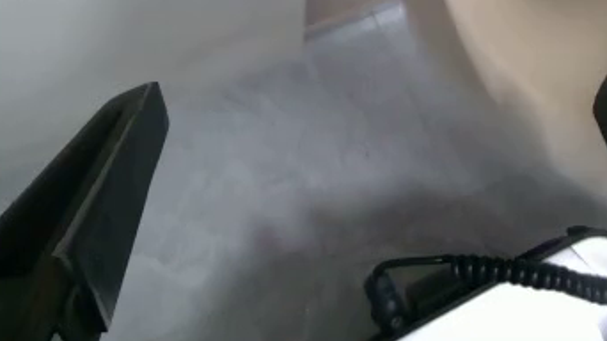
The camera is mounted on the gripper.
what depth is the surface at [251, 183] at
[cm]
70 cm
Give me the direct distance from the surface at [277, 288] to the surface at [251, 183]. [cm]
13 cm
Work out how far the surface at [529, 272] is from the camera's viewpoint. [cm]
45 cm
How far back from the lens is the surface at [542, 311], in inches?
18 in
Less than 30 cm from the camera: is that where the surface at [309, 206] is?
no
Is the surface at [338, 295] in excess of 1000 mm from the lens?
no
